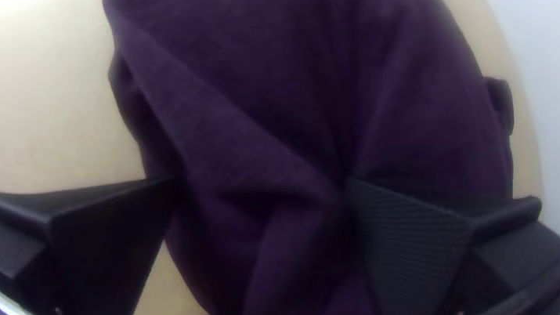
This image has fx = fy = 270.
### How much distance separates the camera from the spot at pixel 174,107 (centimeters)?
In this image, the depth of the spot at pixel 174,107 is roughly 8.1 cm.

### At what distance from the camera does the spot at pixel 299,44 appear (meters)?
The estimated depth of the spot at pixel 299,44 from the camera is 0.087 m.

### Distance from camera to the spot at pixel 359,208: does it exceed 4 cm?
yes

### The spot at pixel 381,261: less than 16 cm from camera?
yes

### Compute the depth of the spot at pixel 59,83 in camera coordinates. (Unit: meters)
The spot at pixel 59,83 is at a depth of 0.093 m.

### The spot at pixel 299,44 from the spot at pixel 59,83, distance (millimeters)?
The segment joining the spot at pixel 299,44 and the spot at pixel 59,83 has a length of 113 mm.

